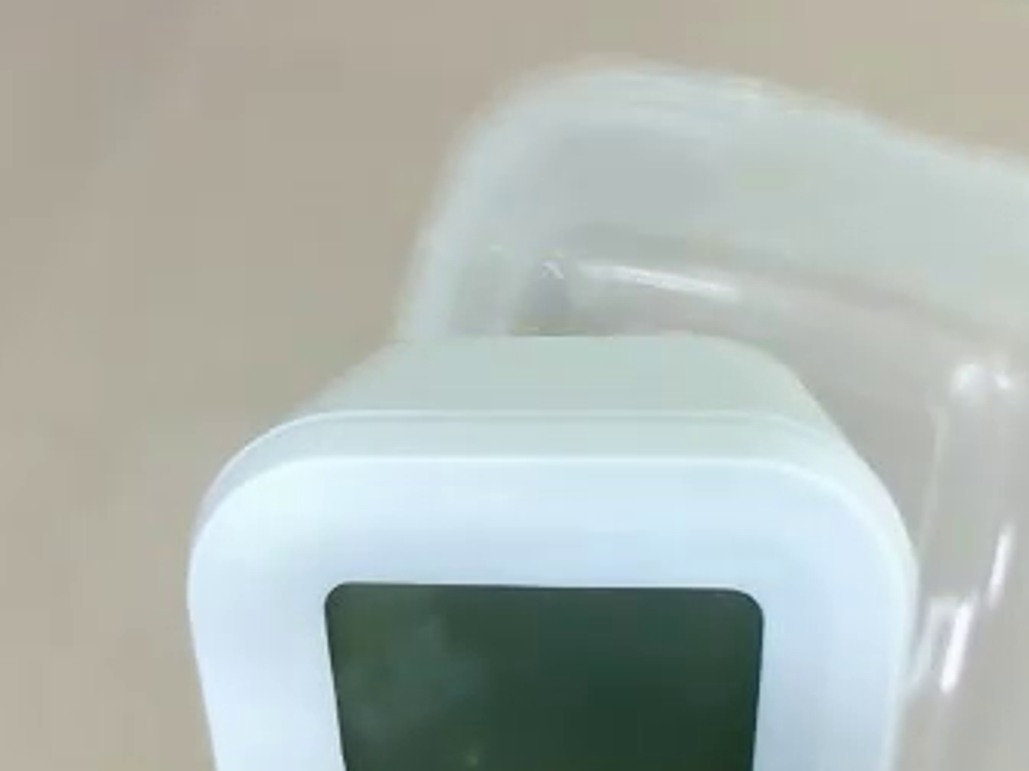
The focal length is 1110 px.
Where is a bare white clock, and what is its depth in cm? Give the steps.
Pixel: (546, 741)
Edges: (215, 763), (889, 763)
Size in pixels = 889 − 215 = 674 px
Real size ≈ 6.1 cm
Depth = focal length × real size / size in pixels = 1110 × 6.1 / 674 = 10.0 cm
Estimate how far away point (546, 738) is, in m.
0.094
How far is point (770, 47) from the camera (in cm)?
33.0
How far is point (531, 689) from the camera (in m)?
0.092
